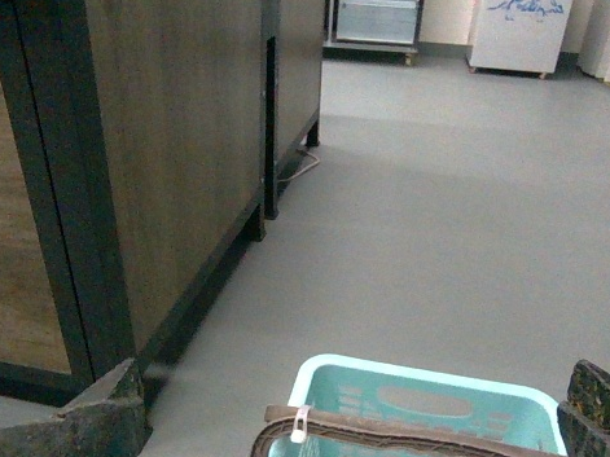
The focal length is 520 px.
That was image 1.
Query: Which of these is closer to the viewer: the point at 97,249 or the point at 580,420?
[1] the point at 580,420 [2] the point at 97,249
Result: 1
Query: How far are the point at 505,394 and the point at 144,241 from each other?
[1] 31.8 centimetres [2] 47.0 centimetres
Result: 2
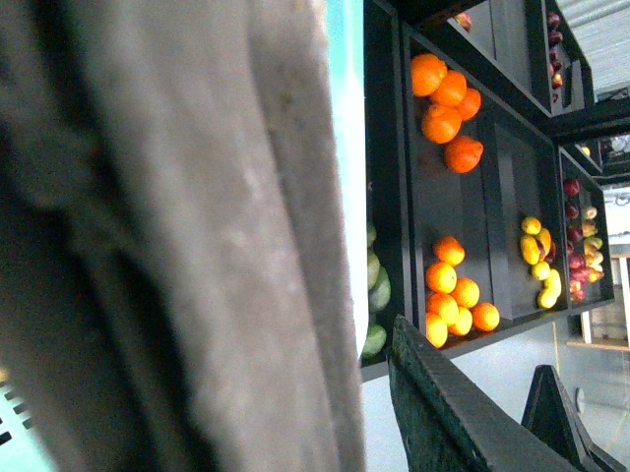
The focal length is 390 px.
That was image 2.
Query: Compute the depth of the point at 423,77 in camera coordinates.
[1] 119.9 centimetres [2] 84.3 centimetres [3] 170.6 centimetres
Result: 2
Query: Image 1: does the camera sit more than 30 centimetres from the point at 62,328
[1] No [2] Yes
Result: 2
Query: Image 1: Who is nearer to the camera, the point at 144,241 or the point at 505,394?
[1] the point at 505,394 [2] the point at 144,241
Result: 1
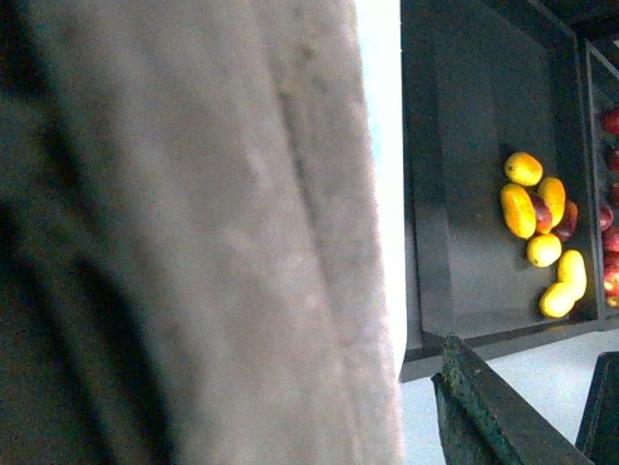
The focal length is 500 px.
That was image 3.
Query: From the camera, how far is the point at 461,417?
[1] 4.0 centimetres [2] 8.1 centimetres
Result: 2
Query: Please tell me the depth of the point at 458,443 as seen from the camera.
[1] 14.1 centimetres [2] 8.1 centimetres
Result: 2
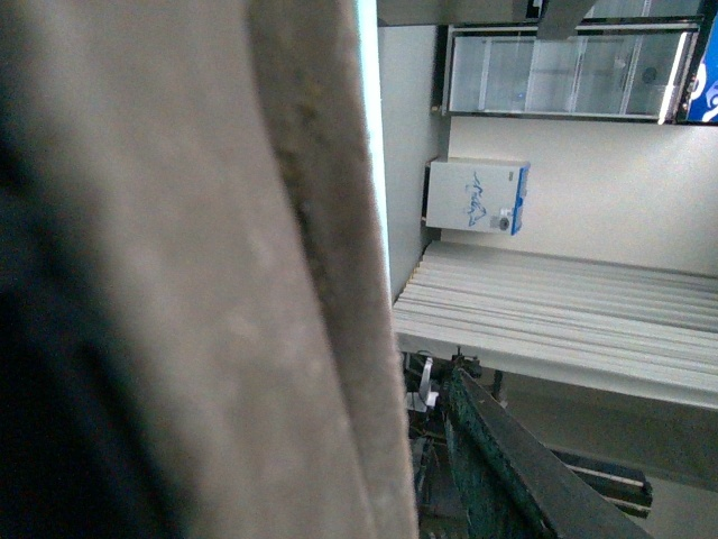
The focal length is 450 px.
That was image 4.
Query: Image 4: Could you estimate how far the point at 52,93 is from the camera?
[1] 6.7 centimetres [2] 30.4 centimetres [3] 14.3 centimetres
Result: 1
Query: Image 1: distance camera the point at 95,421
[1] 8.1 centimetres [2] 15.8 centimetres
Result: 1
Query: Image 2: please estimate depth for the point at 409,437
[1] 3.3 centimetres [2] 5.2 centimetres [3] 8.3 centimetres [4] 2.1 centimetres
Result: 3
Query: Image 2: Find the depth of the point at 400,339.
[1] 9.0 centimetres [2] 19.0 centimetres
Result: 1
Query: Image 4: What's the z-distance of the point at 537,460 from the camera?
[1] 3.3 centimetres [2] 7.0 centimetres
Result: 2
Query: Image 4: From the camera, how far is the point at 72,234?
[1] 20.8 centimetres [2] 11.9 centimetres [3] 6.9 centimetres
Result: 3
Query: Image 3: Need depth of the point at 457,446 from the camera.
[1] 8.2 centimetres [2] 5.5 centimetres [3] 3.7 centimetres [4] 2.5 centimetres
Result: 1
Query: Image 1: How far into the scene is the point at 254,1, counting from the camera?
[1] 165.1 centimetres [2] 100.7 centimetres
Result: 2
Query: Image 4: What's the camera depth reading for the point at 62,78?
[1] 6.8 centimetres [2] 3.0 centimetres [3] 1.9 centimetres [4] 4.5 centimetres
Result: 1
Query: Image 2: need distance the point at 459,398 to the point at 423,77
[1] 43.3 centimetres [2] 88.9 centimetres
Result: 2
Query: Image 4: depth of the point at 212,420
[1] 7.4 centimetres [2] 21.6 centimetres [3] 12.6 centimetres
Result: 1
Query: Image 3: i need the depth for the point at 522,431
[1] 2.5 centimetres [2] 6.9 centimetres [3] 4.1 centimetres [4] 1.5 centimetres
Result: 2
